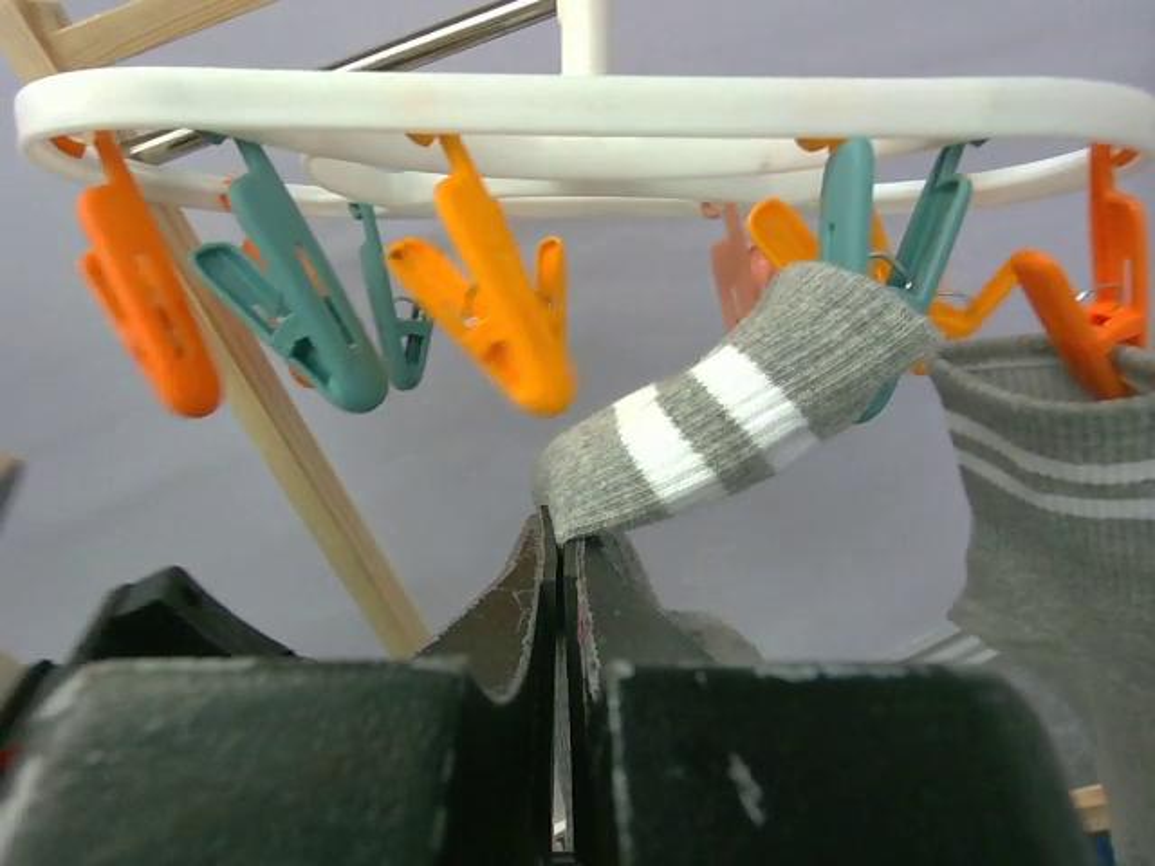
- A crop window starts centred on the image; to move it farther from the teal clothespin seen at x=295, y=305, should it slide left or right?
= right
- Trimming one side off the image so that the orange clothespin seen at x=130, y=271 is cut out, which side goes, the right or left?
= left
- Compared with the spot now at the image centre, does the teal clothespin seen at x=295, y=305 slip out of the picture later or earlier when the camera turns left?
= later
